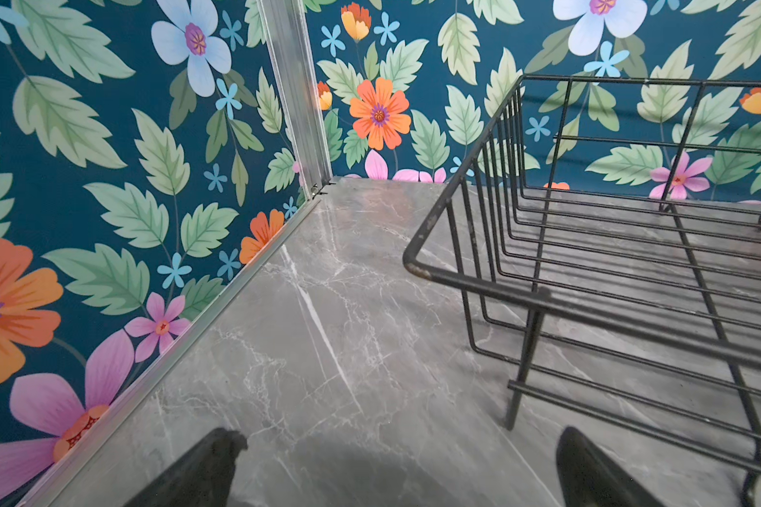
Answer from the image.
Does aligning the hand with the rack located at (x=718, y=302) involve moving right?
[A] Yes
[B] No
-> A
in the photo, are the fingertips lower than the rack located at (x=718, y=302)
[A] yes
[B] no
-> A
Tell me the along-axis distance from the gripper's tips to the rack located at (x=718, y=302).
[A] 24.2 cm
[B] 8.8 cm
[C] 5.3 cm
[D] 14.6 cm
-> D
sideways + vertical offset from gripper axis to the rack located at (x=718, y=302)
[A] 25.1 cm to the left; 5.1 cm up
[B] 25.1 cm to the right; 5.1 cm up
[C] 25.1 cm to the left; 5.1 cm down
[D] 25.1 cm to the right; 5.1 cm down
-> D
